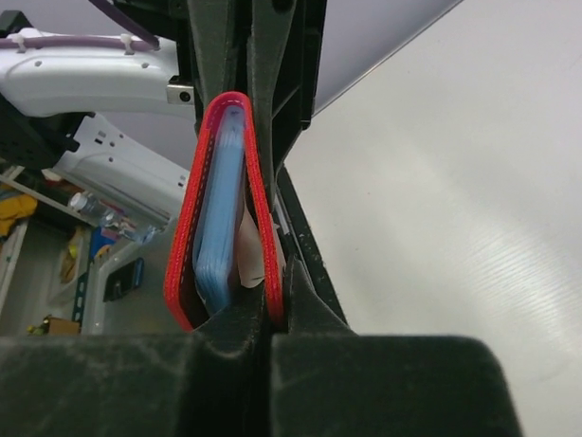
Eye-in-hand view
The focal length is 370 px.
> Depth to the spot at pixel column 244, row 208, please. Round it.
It's 12 centimeters away.
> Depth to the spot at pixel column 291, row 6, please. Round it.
It's 15 centimeters away.
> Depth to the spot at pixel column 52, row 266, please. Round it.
It's 258 centimeters away.
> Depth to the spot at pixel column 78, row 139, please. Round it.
It's 40 centimeters away.
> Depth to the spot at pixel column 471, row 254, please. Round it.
It's 43 centimeters away.
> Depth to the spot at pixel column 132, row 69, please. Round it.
It's 30 centimeters away.
